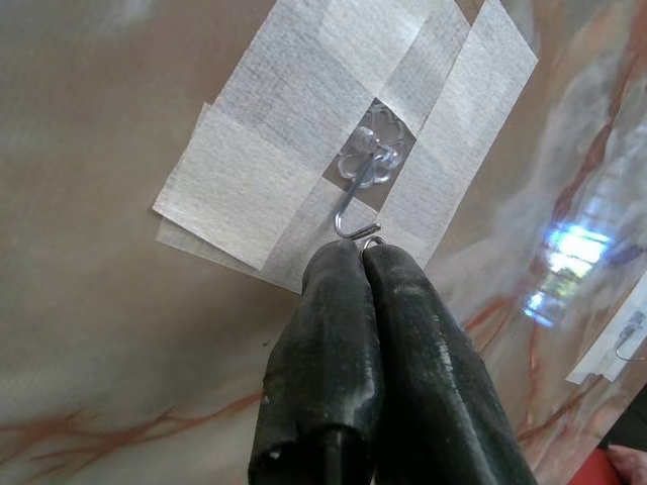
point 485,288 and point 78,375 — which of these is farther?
point 485,288

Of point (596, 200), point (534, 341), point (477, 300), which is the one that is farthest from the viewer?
point (534, 341)

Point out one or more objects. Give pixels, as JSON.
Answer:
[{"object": "taped wire hook", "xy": [340, 218]}, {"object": "thin key ring", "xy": [371, 240]}]

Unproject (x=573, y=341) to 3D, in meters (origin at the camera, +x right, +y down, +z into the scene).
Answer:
(0.167, 0.070, 0.265)

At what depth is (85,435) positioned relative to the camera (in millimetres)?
107

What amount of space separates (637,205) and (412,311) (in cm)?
23.8

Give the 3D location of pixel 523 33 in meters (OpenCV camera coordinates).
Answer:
(0.065, -0.064, 0.129)

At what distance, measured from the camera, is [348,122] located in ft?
0.357

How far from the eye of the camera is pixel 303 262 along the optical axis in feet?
0.395

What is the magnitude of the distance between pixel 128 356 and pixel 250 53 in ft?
0.262

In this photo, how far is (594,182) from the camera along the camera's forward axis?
0.640ft

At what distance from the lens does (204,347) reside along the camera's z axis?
0.375 ft

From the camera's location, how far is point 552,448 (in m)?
0.339

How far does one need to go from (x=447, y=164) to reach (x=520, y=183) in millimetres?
49

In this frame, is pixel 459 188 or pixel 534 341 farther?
pixel 534 341

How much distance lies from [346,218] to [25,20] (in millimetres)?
84

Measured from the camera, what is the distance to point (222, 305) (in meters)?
0.112

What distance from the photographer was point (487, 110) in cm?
13.4
